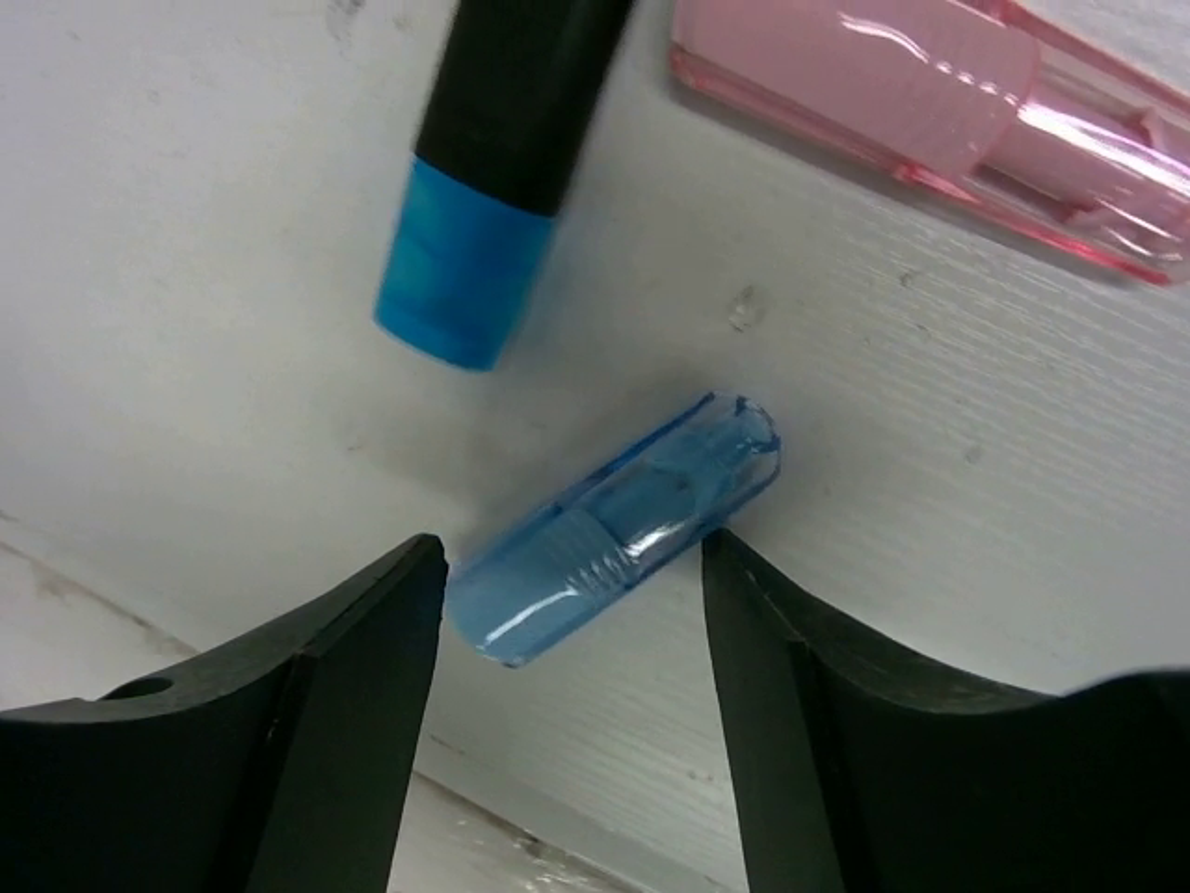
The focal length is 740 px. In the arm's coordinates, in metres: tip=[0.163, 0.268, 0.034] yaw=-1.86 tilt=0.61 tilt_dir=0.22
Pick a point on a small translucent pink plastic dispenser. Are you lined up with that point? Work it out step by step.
Small translucent pink plastic dispenser: at (969, 97)
Spot straight below the gripper: (572, 546)
Error right in the picture ~ 0.061 m
Error up in the picture ~ 0.080 m
Picture right, in the arm's axes = (cos(yaw), sin(yaw)) = (cos(-1.86), sin(-1.86)) = (-0.285, -0.958)
Picture up, in the arm's axes = (-sin(yaw), cos(yaw)) = (0.958, -0.285)
Move = error right * picture right + error up * picture up = 0.061 * (-0.285, -0.958) + 0.080 * (0.958, -0.285) = (0.059, -0.081) m
Goal = tip + move = (0.163, 0.268) + (0.059, -0.081) = (0.222, 0.187) m
Distance to move = sqrt(0.059**2 + (-0.081)**2) = 0.100 m
Lined up (within 0.02 m)? 0.100 >= 0.02, so no
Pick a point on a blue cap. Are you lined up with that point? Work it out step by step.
Blue cap: at (465, 259)
Spot straight below the gripper: (572, 546)
Error right in the picture ~ -0.015 m
Error up in the picture ~ 0.057 m
Picture right, in the arm's axes = (cos(yaw), sin(yaw)) = (cos(-1.86), sin(-1.86)) = (-0.285, -0.958)
Picture up, in the arm's axes = (-sin(yaw), cos(yaw)) = (0.958, -0.285)
Move = error right * picture right + error up * picture up = -0.015 * (-0.285, -0.958) + 0.057 * (0.958, -0.285) = (0.059, -0.002) m
Goal = tip + move = (0.163, 0.268) + (0.059, -0.002) = (0.222, 0.266) m
Distance to move = sqrt(0.059**2 + (-0.002)**2) = 0.059 m
Lined up (within 0.02 m)? 0.059 >= 0.02, so no
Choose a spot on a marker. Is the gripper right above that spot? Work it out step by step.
Marker: at (523, 73)
Spot straight below the gripper: (572, 546)
Error right in the picture ~ -0.003 m
Error up in the picture ~ 0.086 m
Picture right, in the arm's axes = (cos(yaw), sin(yaw)) = (cos(-1.86), sin(-1.86)) = (-0.285, -0.958)
Picture up, in the arm's axes = (-sin(yaw), cos(yaw)) = (0.958, -0.285)
Move = error right * picture right + error up * picture up = -0.003 * (-0.285, -0.958) + 0.086 * (0.958, -0.285) = (0.083, -0.022) m
Goal = tip + move = (0.163, 0.268) + (0.083, -0.022) = (0.246, 0.246) m
Distance to move = sqrt(0.083**2 + (-0.022)**2) = 0.086 m
Lined up (within 0.02 m)? 0.086 >= 0.02, so no
